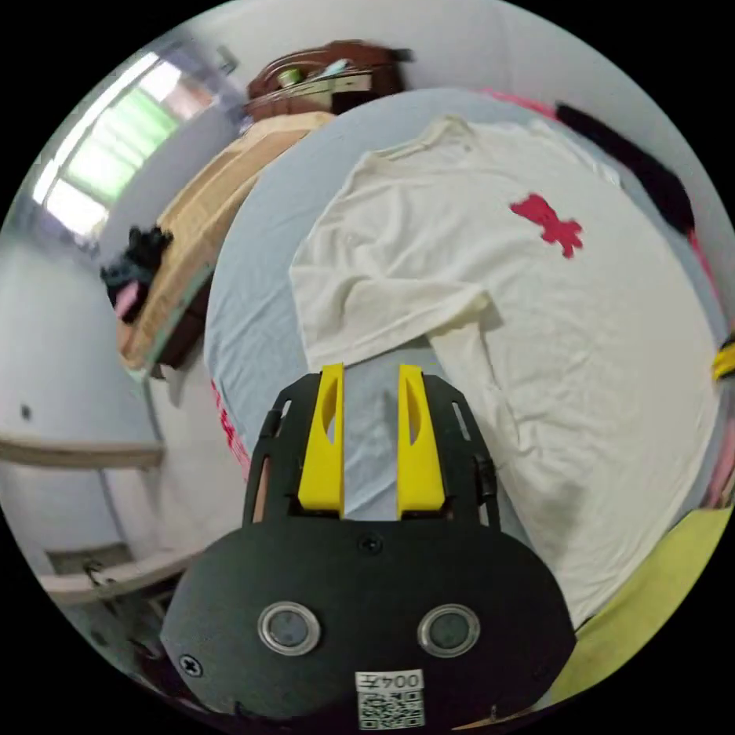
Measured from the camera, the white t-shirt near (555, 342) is 19.5 centimetres away.
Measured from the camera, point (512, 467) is 19.0 centimetres away.
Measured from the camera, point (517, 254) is 22.0 centimetres away.
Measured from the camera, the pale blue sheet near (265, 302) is 30.9 centimetres away.
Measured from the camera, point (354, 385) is 24.9 centimetres away.
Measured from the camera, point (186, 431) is 144.3 centimetres away.
